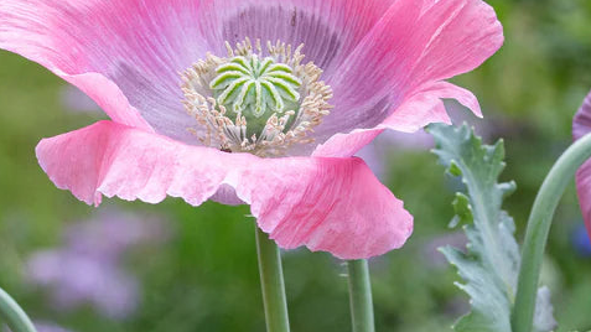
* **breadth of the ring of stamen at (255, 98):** 2.8 cm
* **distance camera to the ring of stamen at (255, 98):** 46.6 cm
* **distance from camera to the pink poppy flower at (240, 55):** 47.9 cm
